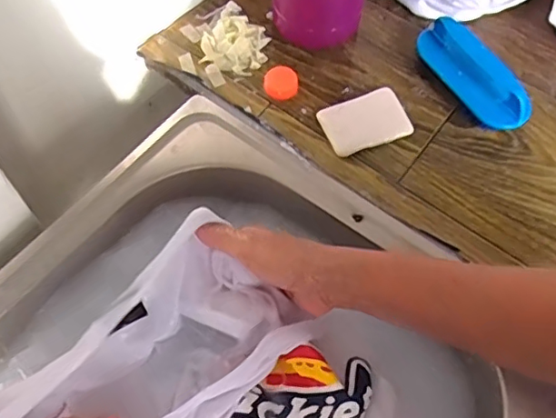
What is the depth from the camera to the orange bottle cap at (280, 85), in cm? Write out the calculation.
Edges: (262, 83), (298, 83)
True size across the line of sight ≈ 3.4 cm
Apparent size = 298 − 262 = 36 px
Focal length ≈ 570 px
Distance = focal length × true size ÷ apparent size = 570 × 3.4 ÷ 36 = 53.8 cm
